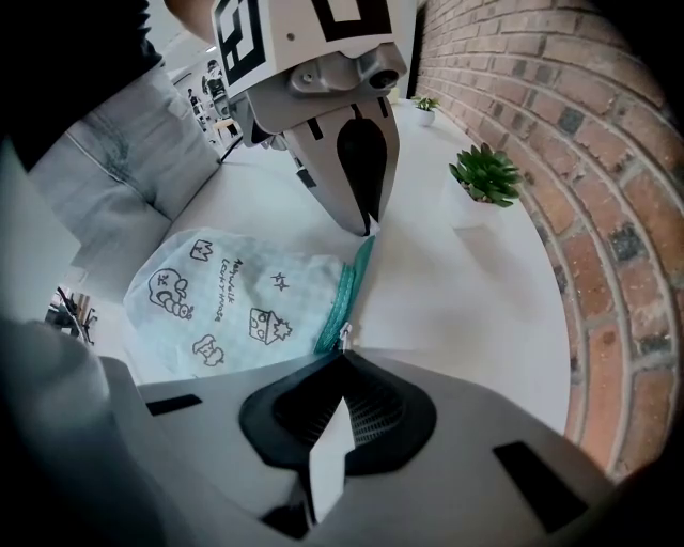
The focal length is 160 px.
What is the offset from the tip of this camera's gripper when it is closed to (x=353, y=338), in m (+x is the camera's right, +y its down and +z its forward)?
(0.014, -0.005, 0.009)

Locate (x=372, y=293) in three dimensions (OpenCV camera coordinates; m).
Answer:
(0.024, 0.016, 0.130)

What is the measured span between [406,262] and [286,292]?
0.10m

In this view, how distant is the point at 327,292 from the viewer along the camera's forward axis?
0.360ft

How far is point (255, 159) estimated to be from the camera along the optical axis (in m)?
0.23

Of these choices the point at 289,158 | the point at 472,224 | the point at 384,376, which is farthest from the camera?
the point at 289,158

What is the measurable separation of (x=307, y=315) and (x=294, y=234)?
0.09 metres

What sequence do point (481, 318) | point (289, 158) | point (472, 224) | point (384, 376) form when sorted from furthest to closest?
point (289, 158), point (472, 224), point (481, 318), point (384, 376)

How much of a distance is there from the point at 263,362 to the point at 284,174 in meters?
0.23

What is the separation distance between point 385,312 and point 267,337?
3.43 inches

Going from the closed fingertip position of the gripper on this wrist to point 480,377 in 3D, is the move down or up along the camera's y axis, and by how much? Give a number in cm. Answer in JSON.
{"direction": "down", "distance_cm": 3.2}

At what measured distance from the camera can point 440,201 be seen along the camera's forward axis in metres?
0.18

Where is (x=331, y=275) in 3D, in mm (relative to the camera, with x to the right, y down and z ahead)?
(-9, 1, 116)

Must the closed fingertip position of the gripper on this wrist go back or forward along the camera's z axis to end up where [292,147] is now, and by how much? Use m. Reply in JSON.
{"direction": "back", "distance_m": 0.029}

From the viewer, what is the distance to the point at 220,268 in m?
0.09

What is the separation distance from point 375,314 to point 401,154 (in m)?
0.27

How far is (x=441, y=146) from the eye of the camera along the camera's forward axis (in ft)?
0.83

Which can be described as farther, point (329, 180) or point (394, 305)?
point (394, 305)

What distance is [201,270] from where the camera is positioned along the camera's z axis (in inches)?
3.41

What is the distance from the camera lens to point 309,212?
0.17m

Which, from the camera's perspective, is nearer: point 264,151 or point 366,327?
point 366,327

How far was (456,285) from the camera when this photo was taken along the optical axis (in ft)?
0.42

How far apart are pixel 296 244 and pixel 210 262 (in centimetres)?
7.9

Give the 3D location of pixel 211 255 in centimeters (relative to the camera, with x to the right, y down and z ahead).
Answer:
(-8.9, -1.2, 9.0)

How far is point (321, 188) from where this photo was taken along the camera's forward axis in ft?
0.33

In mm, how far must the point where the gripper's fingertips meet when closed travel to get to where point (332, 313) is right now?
26
